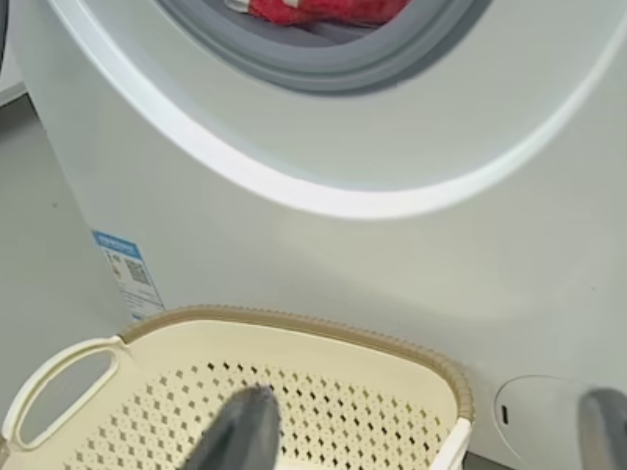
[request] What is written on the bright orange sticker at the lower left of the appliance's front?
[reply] The sticker on the appliance is blue and white, not bright orange, and its text is too blurry to read.
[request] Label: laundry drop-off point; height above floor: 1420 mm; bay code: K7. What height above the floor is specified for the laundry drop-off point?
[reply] The specified height above the floor is 1420 mm.
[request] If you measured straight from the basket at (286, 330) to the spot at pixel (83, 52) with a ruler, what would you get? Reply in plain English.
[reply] distance from the basket at (286, 330) to the spot at pixel (83, 52) is roughly 24.7 cm
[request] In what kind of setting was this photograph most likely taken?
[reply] An indoor laundry area
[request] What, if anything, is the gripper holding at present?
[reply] The gripper does not appear to be holding anything.
